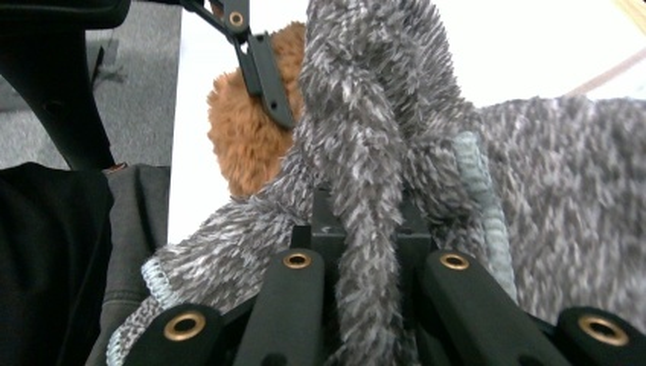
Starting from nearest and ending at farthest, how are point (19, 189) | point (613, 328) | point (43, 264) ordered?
point (613, 328) < point (43, 264) < point (19, 189)

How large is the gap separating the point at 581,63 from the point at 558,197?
0.35 metres

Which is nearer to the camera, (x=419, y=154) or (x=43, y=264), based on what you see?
(x=419, y=154)

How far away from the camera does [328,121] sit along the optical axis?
8.9 cm

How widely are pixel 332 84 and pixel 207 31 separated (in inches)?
11.75

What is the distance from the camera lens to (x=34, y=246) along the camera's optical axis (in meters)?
0.26

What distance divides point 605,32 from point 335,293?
0.48 meters

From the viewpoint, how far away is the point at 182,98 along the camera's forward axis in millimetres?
284

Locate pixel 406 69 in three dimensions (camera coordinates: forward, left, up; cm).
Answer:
(9.0, -2.3, 3.1)

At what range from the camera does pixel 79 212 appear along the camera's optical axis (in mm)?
312

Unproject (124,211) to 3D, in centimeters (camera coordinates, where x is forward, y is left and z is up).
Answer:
(32.6, 19.7, -2.8)

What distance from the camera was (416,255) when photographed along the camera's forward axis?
7.7 cm

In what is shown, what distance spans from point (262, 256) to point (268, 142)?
92mm

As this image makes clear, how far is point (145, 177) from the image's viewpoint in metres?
0.37

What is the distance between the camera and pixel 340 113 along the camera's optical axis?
8.6 cm

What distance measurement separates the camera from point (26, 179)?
33.8cm

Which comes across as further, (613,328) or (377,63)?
(377,63)

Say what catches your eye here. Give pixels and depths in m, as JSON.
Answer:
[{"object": "sweater", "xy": [534, 199], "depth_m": 0.095}]
